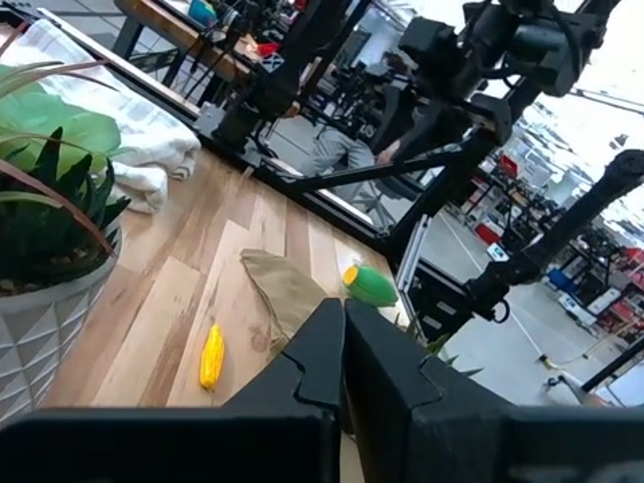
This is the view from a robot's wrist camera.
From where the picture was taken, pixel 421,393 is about 6.2cm away.
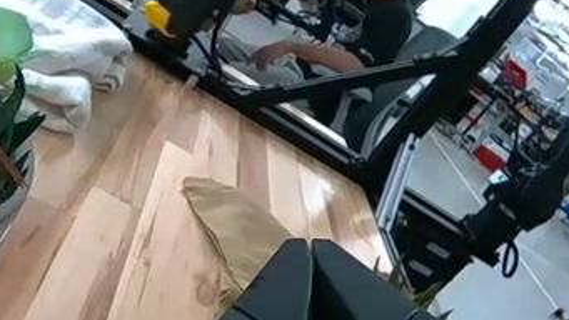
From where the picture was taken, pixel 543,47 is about 425.1cm away.
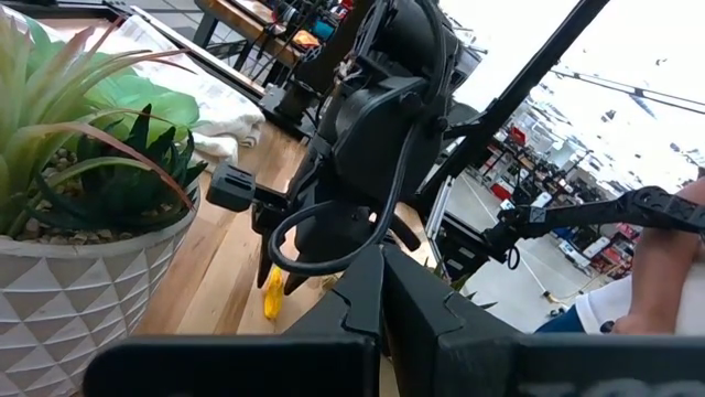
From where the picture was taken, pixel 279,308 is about 34.7cm away.
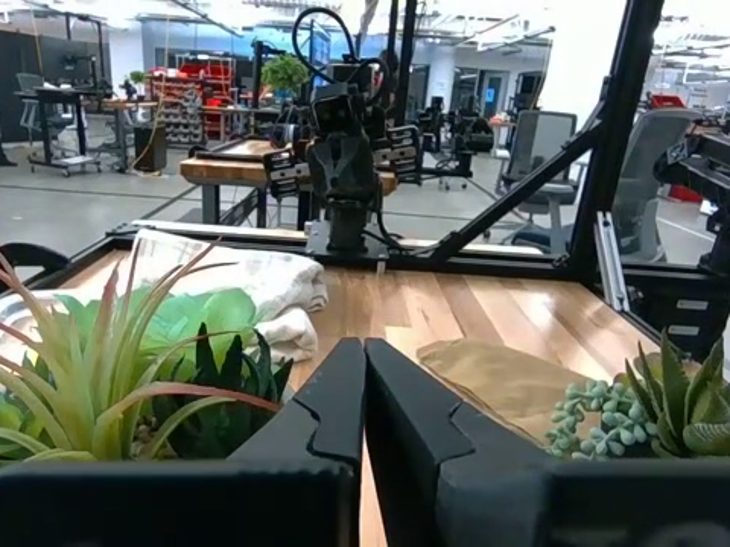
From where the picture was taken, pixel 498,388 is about 46.0cm away.
